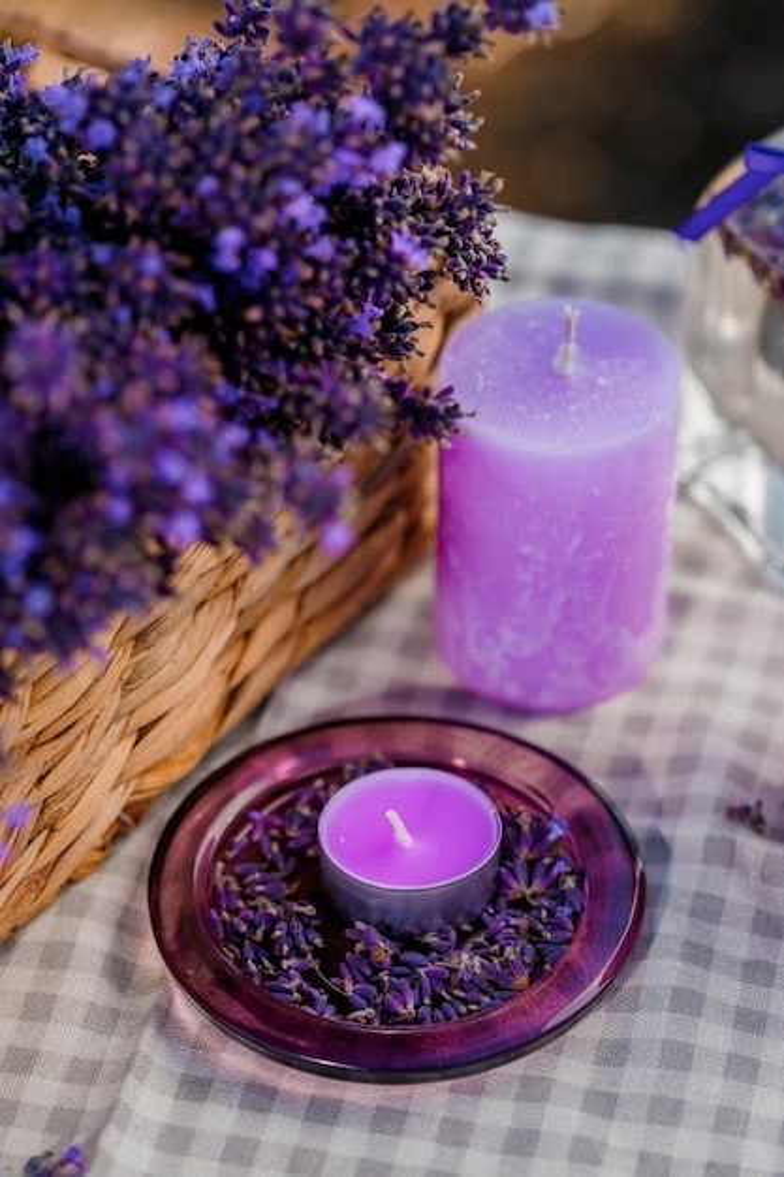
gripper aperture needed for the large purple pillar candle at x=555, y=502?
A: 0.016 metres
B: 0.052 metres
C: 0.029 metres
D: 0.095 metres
B
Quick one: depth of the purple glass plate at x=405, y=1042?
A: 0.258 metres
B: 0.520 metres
B
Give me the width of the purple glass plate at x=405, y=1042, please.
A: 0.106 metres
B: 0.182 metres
A
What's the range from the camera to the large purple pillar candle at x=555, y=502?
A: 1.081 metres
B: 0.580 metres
B
